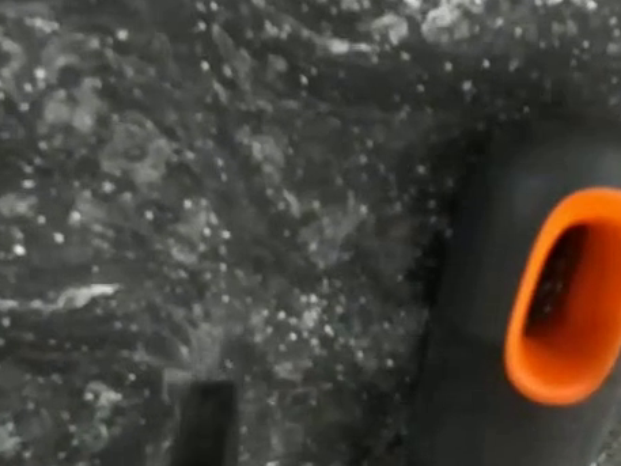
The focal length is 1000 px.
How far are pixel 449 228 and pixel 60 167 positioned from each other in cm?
6.5

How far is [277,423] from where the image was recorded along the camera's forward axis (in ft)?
0.60

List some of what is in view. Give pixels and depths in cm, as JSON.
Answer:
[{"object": "handle", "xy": [487, 454], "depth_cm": 15.9}]

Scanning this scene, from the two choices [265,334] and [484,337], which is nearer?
[484,337]

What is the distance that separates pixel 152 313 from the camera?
172mm

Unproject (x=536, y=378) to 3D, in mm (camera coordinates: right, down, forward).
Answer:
(35, 23, 152)

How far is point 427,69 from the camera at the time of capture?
0.16 metres

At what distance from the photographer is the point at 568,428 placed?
0.16 m

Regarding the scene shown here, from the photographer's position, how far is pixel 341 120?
0.16 m

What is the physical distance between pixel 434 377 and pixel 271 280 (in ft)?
0.11

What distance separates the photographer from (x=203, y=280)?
6.72 inches

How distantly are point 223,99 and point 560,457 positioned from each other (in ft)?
0.26

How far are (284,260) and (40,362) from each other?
46 mm

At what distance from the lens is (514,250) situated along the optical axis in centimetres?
15.0

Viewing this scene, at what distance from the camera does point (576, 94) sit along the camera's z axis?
16.6 centimetres

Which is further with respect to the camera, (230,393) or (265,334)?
(265,334)

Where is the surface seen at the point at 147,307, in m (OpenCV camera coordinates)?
(-0.028, 0.013, 0.171)
